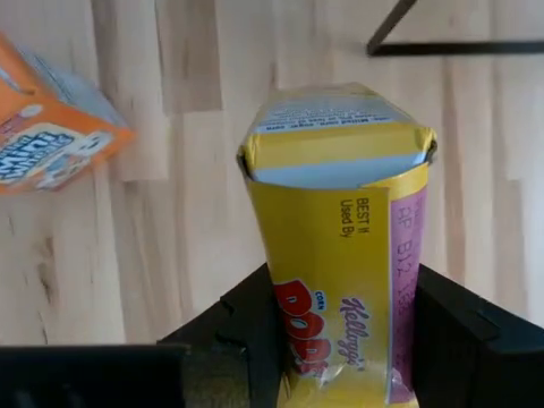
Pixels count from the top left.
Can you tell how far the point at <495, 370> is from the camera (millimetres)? 50mm.
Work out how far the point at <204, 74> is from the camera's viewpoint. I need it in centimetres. 28.6cm.
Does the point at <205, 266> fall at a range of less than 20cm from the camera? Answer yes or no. No.
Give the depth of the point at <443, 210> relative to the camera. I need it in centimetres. 30.0cm.
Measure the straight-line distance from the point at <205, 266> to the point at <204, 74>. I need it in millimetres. 149mm.
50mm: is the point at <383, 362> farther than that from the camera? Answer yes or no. Yes.
